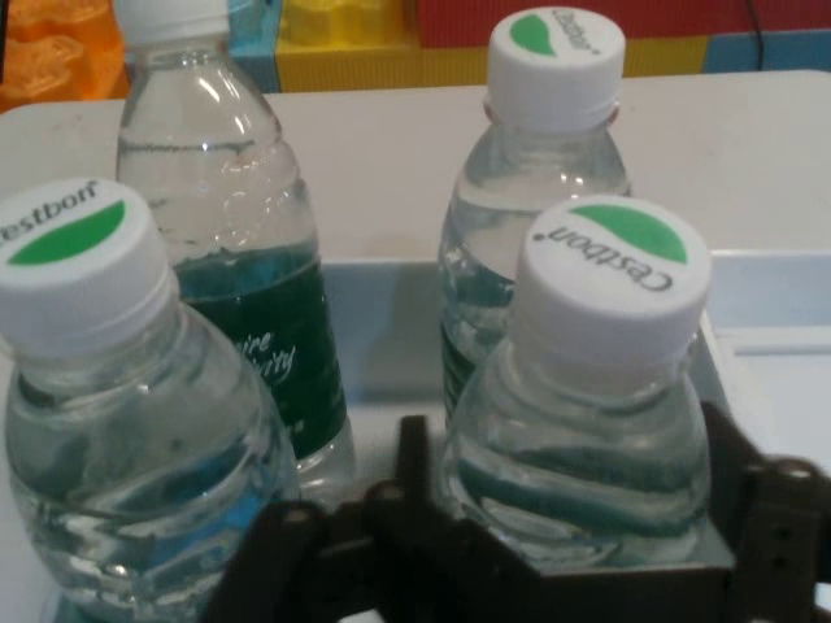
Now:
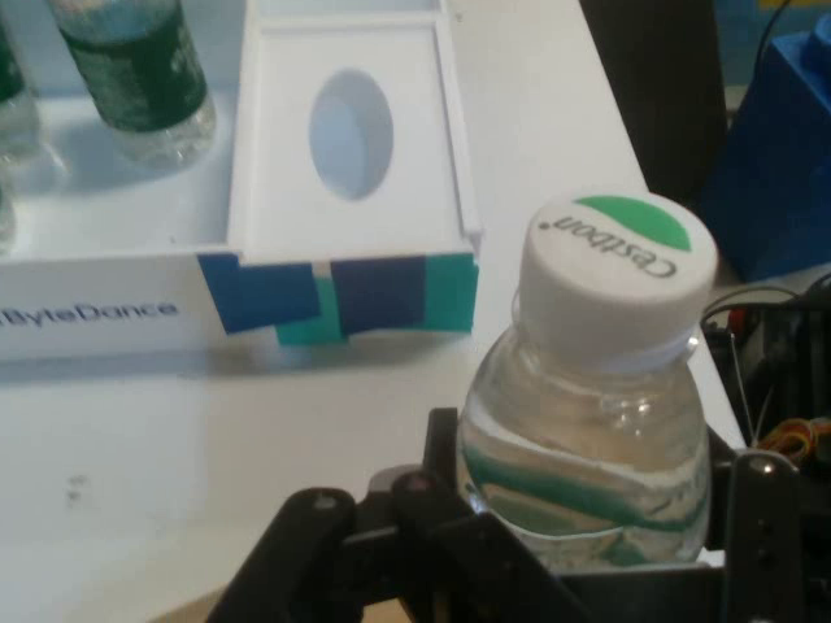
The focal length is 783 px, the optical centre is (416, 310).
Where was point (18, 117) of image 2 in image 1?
[335, 463]
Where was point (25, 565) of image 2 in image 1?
out of view
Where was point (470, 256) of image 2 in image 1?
out of view
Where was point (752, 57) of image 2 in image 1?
out of view
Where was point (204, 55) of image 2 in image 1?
hidden
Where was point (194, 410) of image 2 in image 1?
out of view
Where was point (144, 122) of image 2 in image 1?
hidden
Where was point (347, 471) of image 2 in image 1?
out of view
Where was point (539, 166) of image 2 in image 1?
out of view
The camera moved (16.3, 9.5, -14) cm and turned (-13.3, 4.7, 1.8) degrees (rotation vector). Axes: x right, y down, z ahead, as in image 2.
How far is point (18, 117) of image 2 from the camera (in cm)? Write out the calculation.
Same point in image 1: (335, 463)
Lens distortion: small
With the camera's turn undone = (335, 463) rotated by (13.3, -4.7, -1.8) degrees = (273, 283)
Parallax in x = 273 - 18 = 255 px
Pixels from centre = 273 - 416 = -143 px
Depth = (focal length · move right - pixels from centre · move ahead) / parallax = (783 · 16.3 - (-143) · (-14)) / 255 = (12762.9 - 2002) / 255 = 10760.9 / 255 = 42.2 cm
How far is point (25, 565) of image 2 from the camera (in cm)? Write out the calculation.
Same point in image 1: out of view, so can't triangulate
Depth by eye ≈ 33.2 cm
